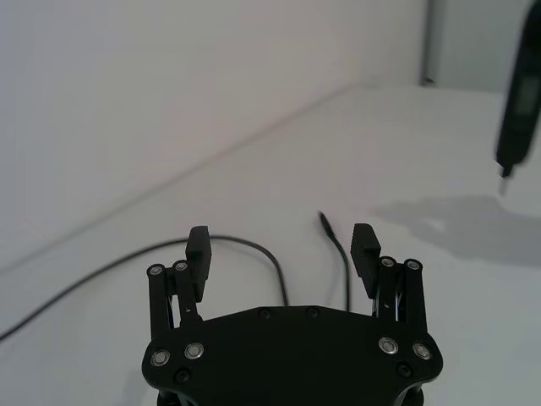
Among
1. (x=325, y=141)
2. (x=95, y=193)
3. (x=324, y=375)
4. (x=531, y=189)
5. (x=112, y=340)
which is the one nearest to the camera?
(x=324, y=375)

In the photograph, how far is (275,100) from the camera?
24.92 inches

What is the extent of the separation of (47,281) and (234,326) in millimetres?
357

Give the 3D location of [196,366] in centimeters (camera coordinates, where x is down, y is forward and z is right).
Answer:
(4.7, 9.7, -2.1)

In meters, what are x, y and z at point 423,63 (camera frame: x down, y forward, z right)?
(-0.429, 1.008, 0.469)

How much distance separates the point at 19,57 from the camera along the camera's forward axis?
34.2cm

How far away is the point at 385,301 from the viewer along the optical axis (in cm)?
13.3

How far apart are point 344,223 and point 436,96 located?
1.410 ft

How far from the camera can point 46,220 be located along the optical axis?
410mm

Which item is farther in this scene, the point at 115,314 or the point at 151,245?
the point at 151,245

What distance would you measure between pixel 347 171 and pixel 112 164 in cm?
31.9

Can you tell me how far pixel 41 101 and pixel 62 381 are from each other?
0.952 feet

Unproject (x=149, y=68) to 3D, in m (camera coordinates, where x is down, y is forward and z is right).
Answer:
(-0.183, 0.444, -0.162)

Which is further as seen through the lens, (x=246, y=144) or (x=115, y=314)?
(x=246, y=144)

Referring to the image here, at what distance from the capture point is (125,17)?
0.404 metres

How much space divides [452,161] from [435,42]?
578mm

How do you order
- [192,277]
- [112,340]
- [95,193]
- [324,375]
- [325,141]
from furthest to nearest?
1. [325,141]
2. [95,193]
3. [112,340]
4. [192,277]
5. [324,375]

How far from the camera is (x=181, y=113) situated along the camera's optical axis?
501 millimetres

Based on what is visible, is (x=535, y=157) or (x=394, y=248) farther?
(x=535, y=157)

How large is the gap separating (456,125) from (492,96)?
0.155 metres

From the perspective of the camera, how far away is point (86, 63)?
0.387 m

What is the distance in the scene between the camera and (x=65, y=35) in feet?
1.195

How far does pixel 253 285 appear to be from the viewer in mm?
315
